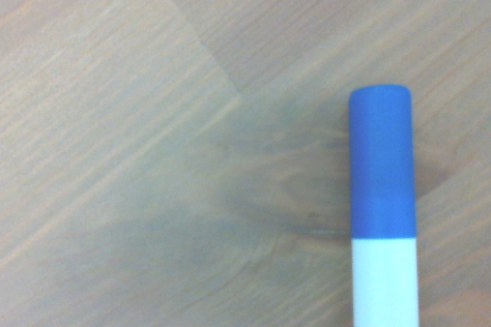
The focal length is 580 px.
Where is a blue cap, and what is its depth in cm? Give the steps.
Pixel: (383, 205)
Opposite edges: (380, 85), (383, 237)
Size in the image = √((383 - 380)² + (237 - 85)²) = 152 px
Physical size ≈ 3.5 cm
Depth = focal length · physical size / size in the image = 580 · 3.5 / 152 = 13.4 cm
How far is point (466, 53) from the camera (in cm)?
15.1
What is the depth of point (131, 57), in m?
0.154
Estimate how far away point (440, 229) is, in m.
0.150
